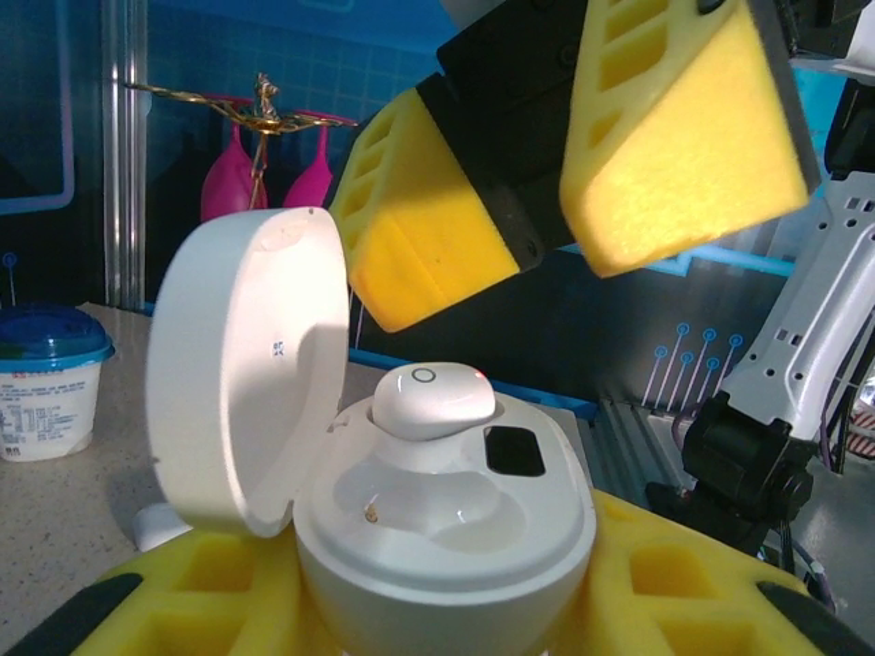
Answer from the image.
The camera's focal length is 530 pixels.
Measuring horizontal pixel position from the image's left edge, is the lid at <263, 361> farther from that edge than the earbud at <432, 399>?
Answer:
no
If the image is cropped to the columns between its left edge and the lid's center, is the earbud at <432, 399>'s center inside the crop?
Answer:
no
